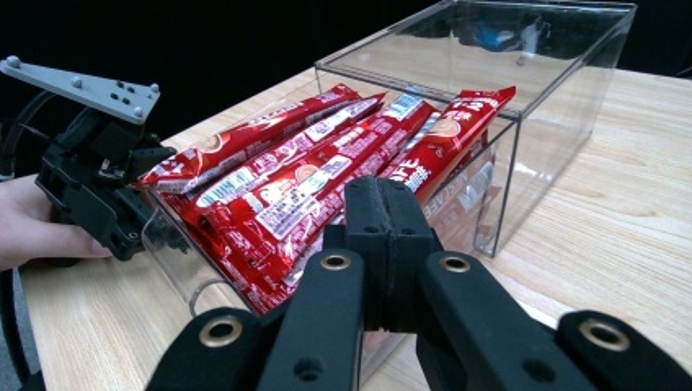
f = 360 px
Input: how wide would u say the red sachet near [209, 158] is
Tell me briefly.
Output: Roughly 1.8 centimetres.
Input: Which is closer: the red sachet near [209, 158], the box near [541, 46]? Tell me briefly.
Output: The red sachet is closest.
